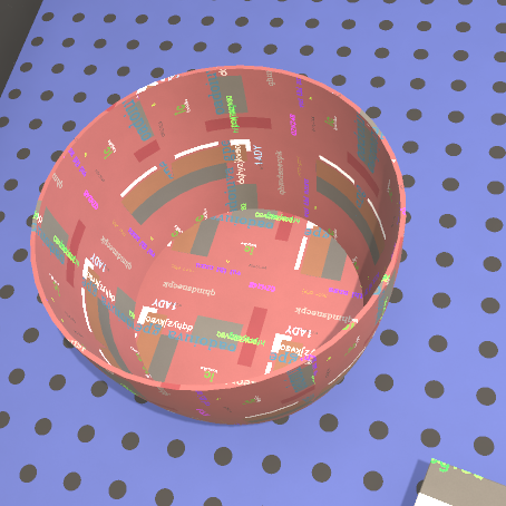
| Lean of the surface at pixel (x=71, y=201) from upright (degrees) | 5 |
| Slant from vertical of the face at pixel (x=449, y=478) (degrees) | 81 |
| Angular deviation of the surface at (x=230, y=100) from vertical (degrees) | 5 |
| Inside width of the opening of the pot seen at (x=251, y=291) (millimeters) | 186 |
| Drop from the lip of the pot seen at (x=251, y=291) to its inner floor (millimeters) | 116 |
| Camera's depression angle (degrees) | 60 |
